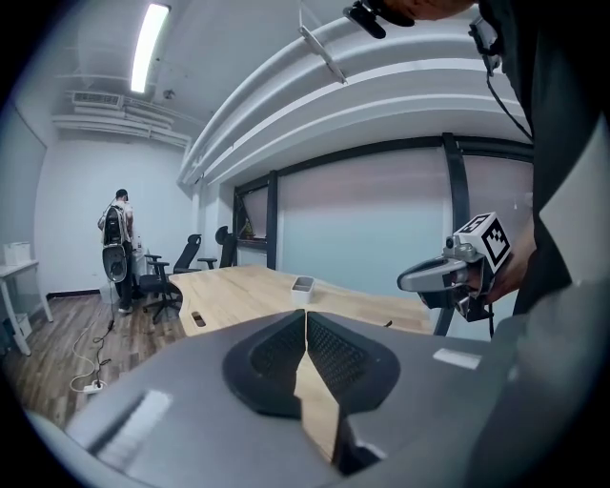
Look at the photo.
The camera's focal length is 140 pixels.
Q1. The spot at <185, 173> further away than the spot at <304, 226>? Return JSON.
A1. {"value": true}

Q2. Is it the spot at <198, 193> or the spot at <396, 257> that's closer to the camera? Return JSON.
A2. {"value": "spot at <396, 257>"}

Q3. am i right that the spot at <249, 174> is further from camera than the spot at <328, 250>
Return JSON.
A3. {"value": true}

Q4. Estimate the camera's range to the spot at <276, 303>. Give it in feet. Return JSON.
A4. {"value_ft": 2.1}

